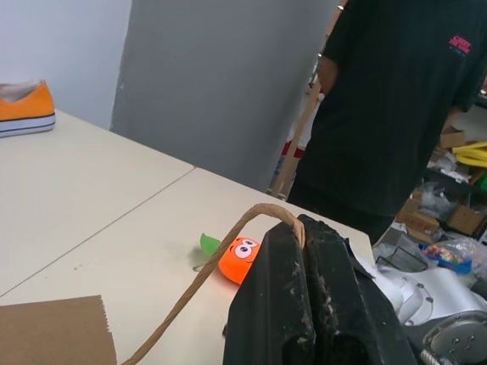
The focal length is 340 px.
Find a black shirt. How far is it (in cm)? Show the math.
Pixel: (399, 109)
Endpoints: (318, 66), (442, 128)
Size in the image = √((442 - 318)² + (128 - 66)²) = 139 px
Actual size ≈ 37.7 cm
Depth = focal length × actual size / size in the image = 340 × 37.7 / 139 = 92.2 cm
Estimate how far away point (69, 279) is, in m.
0.320
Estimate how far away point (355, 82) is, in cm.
86.7
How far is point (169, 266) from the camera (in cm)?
38.7
